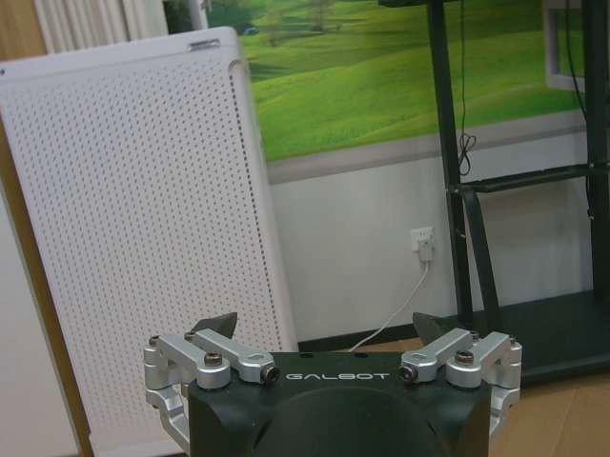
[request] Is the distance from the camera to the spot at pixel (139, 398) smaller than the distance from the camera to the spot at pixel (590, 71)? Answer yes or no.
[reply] yes
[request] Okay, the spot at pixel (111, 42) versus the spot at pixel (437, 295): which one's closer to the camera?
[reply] the spot at pixel (111, 42)
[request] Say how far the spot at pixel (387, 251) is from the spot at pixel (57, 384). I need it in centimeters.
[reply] about 112cm
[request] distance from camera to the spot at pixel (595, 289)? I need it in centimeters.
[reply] about 138cm
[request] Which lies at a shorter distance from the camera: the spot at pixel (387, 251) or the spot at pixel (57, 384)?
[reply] the spot at pixel (57, 384)
